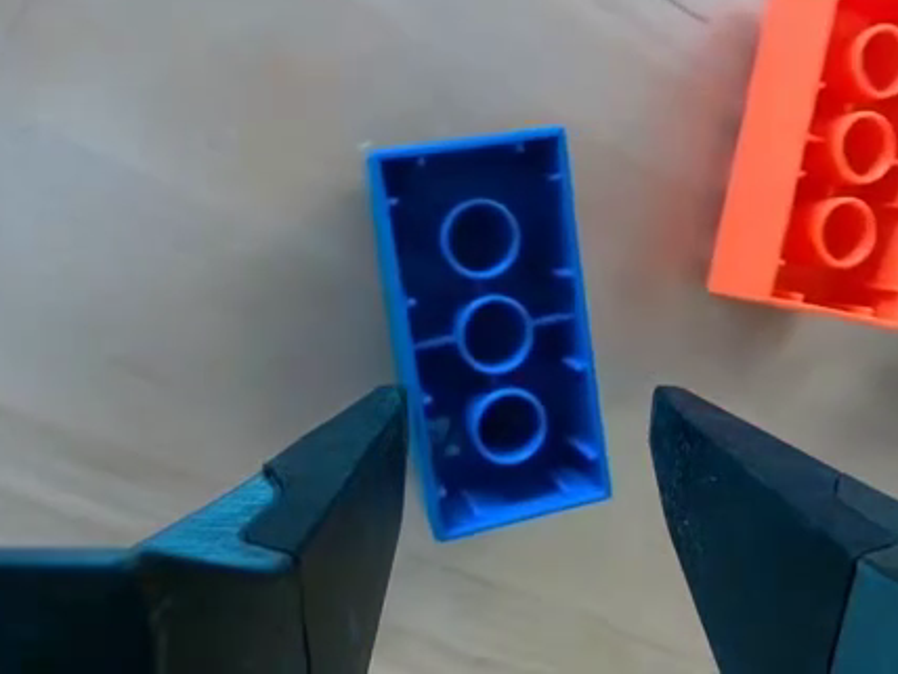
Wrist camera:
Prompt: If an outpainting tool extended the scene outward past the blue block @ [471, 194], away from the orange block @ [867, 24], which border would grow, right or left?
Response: Left.

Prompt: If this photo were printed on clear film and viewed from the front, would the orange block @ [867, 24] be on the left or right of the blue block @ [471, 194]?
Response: Right.

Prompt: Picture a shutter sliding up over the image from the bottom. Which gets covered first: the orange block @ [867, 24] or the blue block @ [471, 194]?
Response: The blue block.

